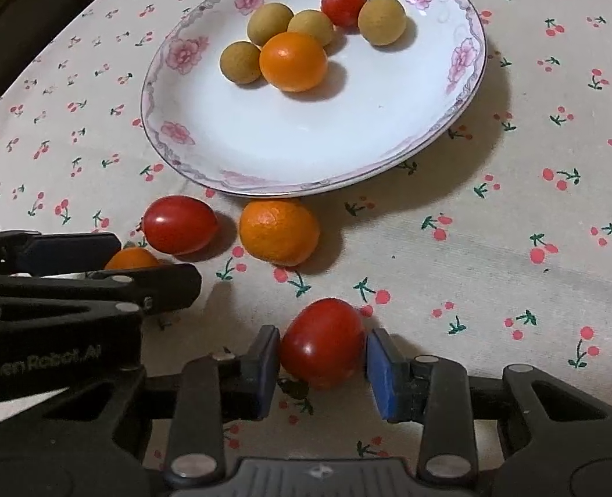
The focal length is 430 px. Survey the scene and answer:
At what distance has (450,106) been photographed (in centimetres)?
17.3

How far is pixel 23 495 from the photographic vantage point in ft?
0.143

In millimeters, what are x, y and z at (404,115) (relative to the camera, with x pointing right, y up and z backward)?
(48, 65, -202)

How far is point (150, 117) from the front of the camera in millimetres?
212

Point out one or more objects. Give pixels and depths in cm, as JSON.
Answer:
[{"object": "glazed floral plate", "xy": [200, 159], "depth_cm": 20.4}, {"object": "red tomato", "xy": [324, 342], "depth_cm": 13.7}]

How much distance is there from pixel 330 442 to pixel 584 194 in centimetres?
15.9

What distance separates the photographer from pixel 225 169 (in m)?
0.202

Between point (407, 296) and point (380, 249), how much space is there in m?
0.024

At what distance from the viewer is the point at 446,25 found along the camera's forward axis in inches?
8.06

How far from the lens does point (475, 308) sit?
16.8cm

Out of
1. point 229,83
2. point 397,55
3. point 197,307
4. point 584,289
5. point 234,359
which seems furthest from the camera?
point 229,83

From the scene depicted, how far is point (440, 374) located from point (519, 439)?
2.6 cm

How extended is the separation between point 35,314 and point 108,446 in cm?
5.9

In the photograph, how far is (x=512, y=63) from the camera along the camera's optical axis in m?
0.209

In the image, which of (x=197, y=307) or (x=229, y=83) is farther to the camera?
(x=229, y=83)

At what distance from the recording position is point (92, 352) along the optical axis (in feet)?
0.350

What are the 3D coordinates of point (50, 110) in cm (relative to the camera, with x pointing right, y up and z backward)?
(-20.4, 10.8, -28.9)

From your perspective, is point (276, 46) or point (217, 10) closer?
point (276, 46)
